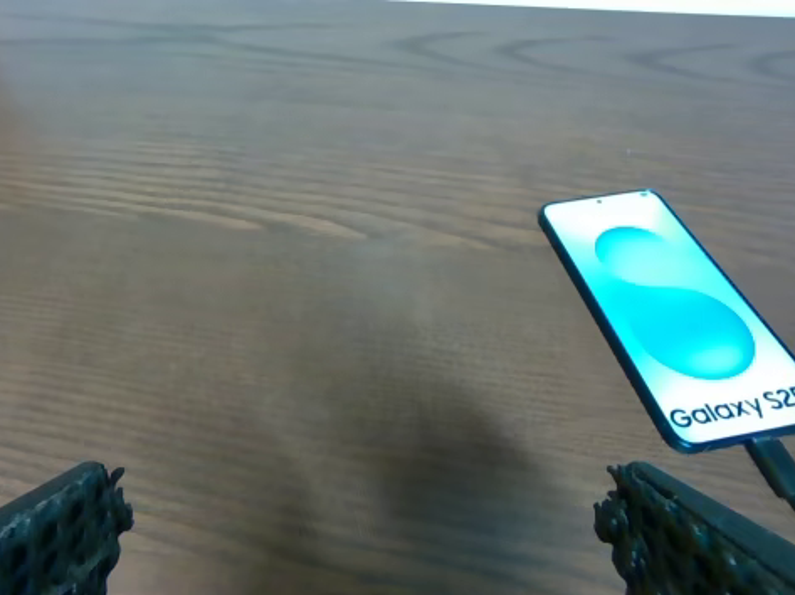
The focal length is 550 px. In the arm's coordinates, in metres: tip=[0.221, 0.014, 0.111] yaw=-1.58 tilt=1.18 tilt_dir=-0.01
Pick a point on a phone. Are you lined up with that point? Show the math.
Phone: pixel (725, 385)
Where the gripper would land if lowered straight down: below the picture
Gap right in the picture ≈ 0.163 m
Gap up in the picture ≈ 0.095 m
Picture right, in the arm's axes = (cos(yaw), sin(yaw)) = (cos(-1.58), sin(-1.58)) = (-0.009, -1.000)
Picture up, in the arm's axes = (-sin(yaw), cos(yaw)) = (1.000, -0.009)
Move = gap right * picture right + gap up * picture up = 0.163 * (-0.009, -1.000) + 0.095 * (1.000, -0.009) = (0.094, -0.164) m
Goal = tip + move = (0.221, 0.014) + (0.094, -0.164) = (0.315, -0.150) m
Length of the move = sqrt(0.094^2 + (-0.164)^2) = 0.189 m
Lined up (within 0.02 m)? 0.189 >= 0.02, so no
